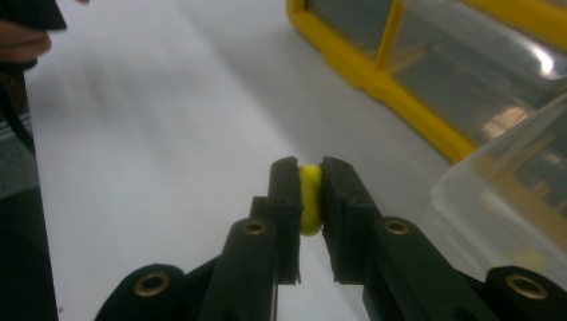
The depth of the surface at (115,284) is 0.19 metres.
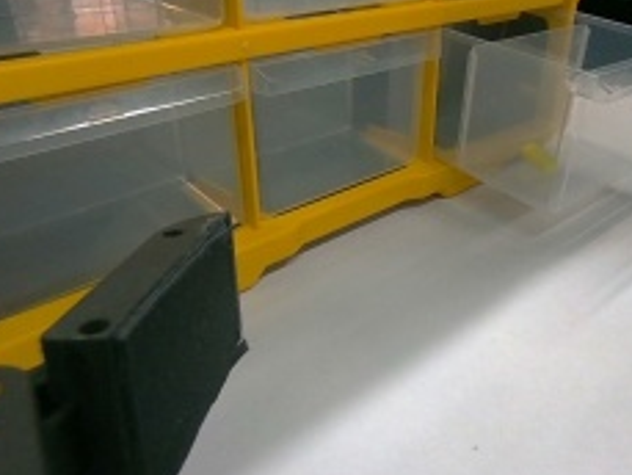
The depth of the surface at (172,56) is 0.23 metres.
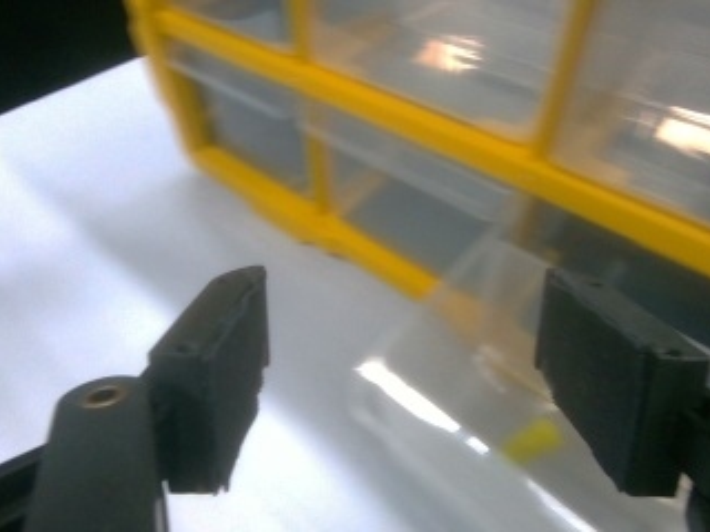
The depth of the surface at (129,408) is 0.06 metres.
